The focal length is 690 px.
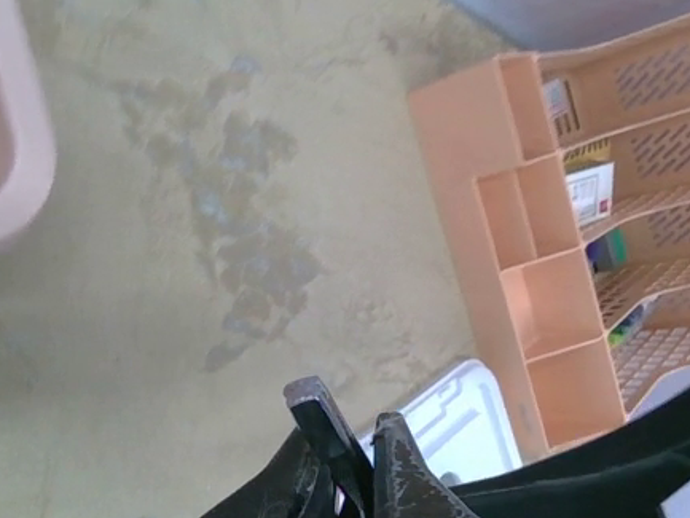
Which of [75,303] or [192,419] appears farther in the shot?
[192,419]

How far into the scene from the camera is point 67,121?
369 millimetres

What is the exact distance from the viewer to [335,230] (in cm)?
49.3

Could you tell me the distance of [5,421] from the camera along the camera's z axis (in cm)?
32.2

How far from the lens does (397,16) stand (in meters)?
0.585

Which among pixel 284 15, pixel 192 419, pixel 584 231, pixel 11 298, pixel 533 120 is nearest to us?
pixel 11 298

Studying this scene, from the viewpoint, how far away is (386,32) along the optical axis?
1.869 feet

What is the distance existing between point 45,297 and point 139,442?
0.089m

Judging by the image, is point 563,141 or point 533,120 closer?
point 533,120

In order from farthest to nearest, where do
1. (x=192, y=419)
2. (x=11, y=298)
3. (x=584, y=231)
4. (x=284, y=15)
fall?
1. (x=584, y=231)
2. (x=284, y=15)
3. (x=192, y=419)
4. (x=11, y=298)

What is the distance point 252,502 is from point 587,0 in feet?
2.311

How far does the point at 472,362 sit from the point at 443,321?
0.142ft

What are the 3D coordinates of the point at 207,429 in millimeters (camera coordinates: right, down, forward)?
(-78, 98, 394)

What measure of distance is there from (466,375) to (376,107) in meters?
0.225

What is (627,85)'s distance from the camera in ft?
2.438

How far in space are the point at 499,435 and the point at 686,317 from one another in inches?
12.90

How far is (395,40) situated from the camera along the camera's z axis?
57.7 cm

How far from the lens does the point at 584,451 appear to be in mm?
211

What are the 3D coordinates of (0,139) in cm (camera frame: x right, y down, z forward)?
(-9.8, -3.4, 20.5)

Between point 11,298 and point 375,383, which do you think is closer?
point 11,298

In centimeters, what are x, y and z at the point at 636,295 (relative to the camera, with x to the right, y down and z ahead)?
(29.0, 3.6, 65.8)

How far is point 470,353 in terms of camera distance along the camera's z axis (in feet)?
1.903
